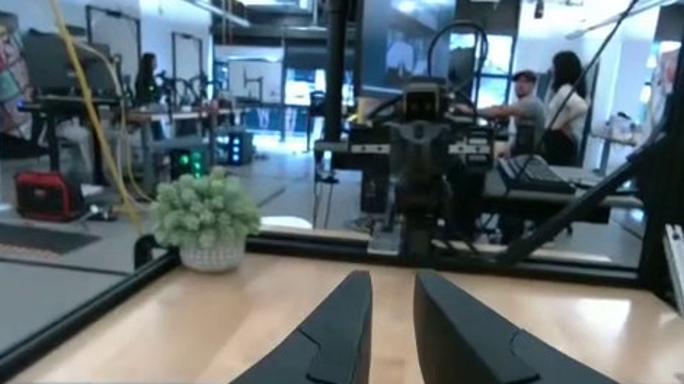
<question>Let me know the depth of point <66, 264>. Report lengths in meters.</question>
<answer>2.91</answer>
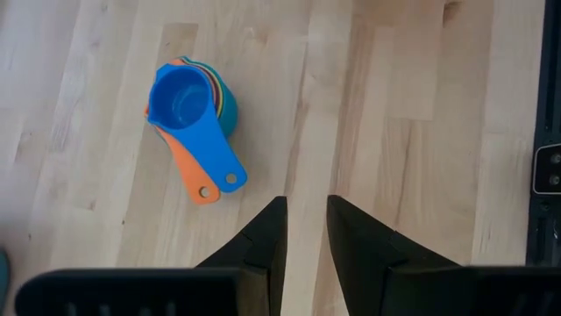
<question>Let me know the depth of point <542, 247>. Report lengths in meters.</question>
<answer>0.25</answer>
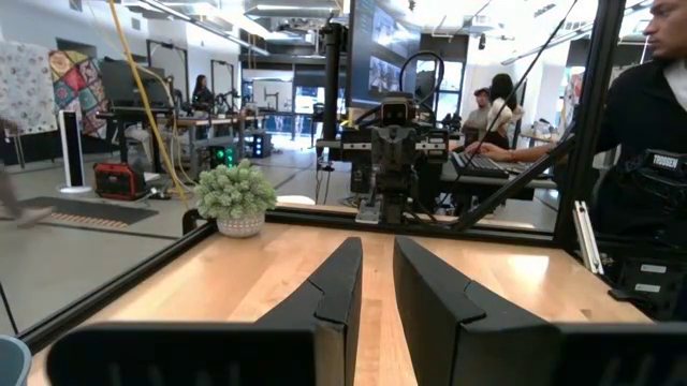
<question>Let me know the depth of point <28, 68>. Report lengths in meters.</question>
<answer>4.47</answer>
